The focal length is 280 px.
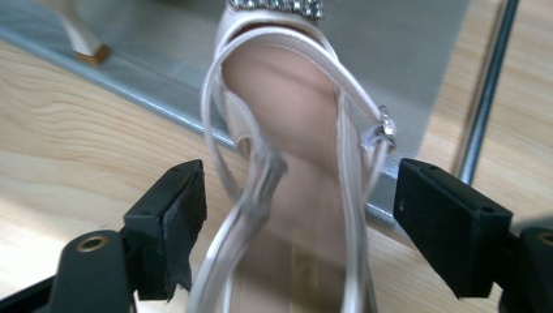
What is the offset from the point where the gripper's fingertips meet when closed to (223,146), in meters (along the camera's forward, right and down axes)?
(0.067, -0.042, -0.013)

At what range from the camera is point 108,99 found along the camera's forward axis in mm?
191

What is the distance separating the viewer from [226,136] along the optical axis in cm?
17.8

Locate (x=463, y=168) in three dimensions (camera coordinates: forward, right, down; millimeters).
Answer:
(175, 117, 8)

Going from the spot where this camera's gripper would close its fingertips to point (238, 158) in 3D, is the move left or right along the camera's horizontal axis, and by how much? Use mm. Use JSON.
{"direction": "left", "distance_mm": 32}

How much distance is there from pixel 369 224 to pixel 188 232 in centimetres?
11.5

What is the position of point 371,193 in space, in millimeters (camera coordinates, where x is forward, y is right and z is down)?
(164, 55, 22)

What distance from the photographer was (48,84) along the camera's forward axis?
0.636 feet

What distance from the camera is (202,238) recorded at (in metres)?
0.159

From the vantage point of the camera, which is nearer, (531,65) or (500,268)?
(500,268)

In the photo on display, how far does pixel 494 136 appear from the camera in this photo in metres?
0.187

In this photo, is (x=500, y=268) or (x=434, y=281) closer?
(x=500, y=268)

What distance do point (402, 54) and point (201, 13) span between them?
0.154 metres

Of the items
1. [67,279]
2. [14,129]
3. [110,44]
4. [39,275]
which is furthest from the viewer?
[110,44]

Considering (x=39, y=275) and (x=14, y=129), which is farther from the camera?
(x=14, y=129)

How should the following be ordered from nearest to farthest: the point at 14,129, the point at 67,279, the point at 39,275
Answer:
the point at 67,279, the point at 39,275, the point at 14,129

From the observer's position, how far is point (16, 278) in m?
0.149

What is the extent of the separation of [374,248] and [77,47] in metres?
0.225

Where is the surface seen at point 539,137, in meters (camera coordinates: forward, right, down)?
(0.187, 0.175, -0.012)

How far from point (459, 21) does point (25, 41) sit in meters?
0.324

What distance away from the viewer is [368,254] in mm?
156

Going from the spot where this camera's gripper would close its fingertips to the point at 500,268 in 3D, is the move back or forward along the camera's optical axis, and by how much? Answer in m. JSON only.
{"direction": "back", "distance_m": 0.046}

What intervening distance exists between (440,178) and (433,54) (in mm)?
166

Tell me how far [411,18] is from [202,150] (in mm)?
189

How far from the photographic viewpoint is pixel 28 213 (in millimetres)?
161

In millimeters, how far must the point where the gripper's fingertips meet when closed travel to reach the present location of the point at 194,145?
91

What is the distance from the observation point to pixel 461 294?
7.1 centimetres
